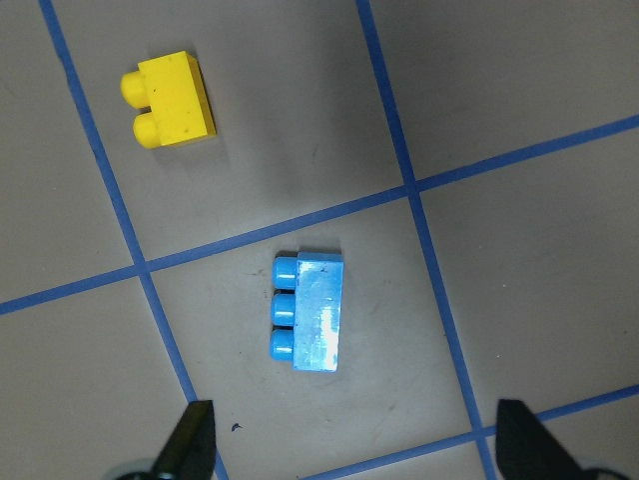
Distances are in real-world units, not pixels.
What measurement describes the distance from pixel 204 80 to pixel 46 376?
297 mm

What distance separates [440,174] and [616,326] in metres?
0.21

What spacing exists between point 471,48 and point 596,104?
0.11 meters

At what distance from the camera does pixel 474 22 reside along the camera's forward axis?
0.37 m

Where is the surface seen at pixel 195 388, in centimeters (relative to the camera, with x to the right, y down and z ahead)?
(-11.5, 13.2, 41.9)

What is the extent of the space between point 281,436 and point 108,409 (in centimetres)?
15.9

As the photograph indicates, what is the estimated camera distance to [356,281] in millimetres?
403

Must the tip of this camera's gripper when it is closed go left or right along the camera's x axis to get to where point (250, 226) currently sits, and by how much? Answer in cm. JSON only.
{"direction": "left", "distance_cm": 7.4}

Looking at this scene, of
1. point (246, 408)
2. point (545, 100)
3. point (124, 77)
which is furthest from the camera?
point (246, 408)

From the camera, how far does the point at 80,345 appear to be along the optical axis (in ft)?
1.35

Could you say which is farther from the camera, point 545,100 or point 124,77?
point 545,100

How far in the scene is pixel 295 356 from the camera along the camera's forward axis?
379mm

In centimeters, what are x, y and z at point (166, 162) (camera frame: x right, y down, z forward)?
(-12.9, -6.6, 38.3)

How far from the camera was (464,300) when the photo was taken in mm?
407

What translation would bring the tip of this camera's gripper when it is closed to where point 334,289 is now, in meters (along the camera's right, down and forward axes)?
(-0.002, -0.019, 0.211)

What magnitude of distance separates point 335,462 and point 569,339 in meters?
0.24

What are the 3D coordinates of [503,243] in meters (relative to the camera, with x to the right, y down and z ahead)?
(0.156, 0.001, 0.399)

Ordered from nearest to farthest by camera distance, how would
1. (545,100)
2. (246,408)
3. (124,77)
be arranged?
(124,77), (545,100), (246,408)

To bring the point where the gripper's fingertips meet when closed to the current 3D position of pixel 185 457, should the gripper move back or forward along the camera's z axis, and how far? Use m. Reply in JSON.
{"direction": "back", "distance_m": 0.044}

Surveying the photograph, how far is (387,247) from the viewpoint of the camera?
1.306 ft

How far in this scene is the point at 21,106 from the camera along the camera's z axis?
1.227 feet

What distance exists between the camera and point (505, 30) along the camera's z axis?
36.8 cm

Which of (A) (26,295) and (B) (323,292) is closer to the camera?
(B) (323,292)

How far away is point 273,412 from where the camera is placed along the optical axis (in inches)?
16.69

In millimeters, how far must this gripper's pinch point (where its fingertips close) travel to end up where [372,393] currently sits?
276

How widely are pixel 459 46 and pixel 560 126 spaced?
10.7 cm
